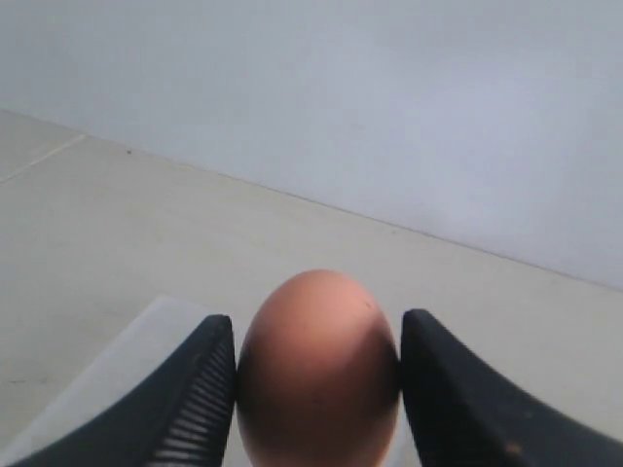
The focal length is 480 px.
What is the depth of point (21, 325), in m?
0.49
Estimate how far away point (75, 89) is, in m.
0.75
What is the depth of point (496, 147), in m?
0.44
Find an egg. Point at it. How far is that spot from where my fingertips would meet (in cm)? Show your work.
Where the fingertips would meet: pixel (316, 351), depth ~ 12.0 cm
Egg: pixel (318, 384), depth ~ 10.0 cm
Ahead = object depth - fingertip depth = 10.0 - 12.0 = -2.0 cm
Right of the fingertips ~ 0.0 cm
Down from the fingertips ~ 0.1 cm
Total distance = sqrt(ahead**2 + right**2 + down**2) = sqrt((-2.0)**2 + 0.0**2 + 0.1**2) = 2.0 cm
